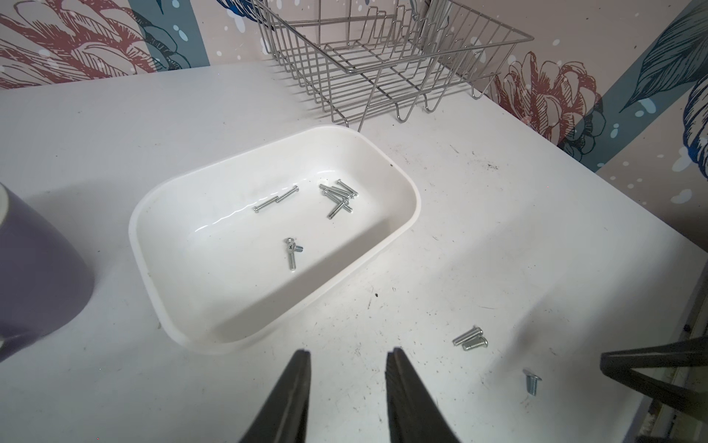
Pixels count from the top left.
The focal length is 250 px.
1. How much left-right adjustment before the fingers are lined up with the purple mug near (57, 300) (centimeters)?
About 21.9 centimeters to the left.
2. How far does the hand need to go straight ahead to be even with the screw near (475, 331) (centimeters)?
11.4 centimeters forward.
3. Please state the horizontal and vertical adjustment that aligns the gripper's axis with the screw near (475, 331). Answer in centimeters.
Move the gripper 12.9 centimeters to the right and 12.3 centimeters down.
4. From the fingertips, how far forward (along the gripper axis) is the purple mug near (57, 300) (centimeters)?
7.7 centimeters more.
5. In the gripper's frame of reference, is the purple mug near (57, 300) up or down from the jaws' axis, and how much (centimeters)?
It's 4.9 centimeters down in the gripper's frame.
